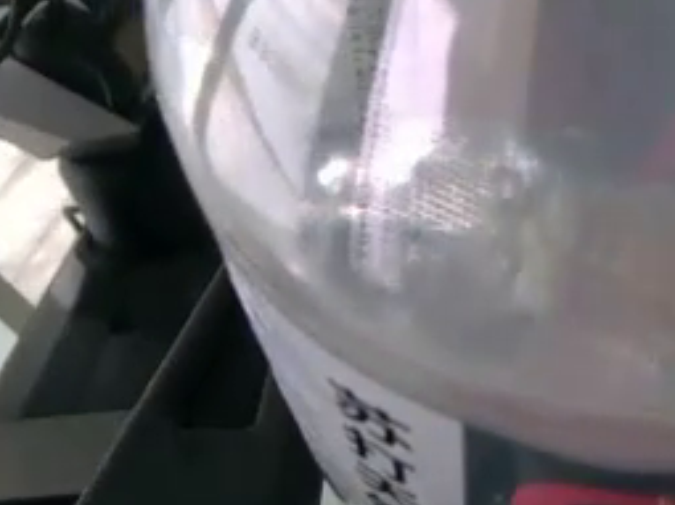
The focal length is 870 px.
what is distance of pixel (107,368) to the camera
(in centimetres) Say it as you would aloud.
forty-eight centimetres
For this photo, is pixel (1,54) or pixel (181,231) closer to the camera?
pixel (1,54)
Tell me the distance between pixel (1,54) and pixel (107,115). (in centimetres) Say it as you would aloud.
six centimetres
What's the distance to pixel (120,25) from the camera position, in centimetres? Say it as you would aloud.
forty-six centimetres
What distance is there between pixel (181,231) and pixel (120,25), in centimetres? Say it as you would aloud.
twelve centimetres
